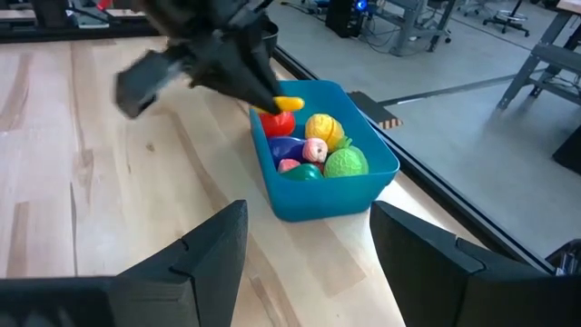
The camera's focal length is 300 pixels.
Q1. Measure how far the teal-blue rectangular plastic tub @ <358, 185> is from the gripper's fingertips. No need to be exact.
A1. 7 inches.

